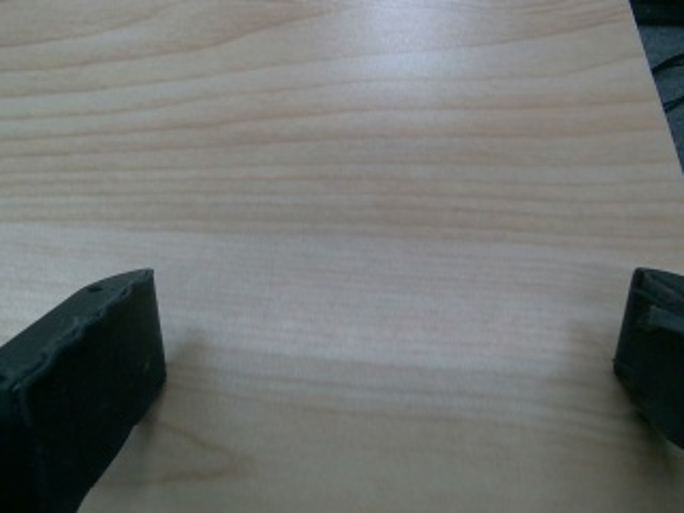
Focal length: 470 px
1. How much distance lies between the surface at (291, 443) and the surface at (514, 430), point to point, in millimetres? Digits only.
45
2. Please report the distance between the lens and the surface at (199, 387). Answer in millimetres. Digits only.
98
3. Could you estimate how far the surface at (413, 296) is from the camera, in millimetres? Digits only.
106
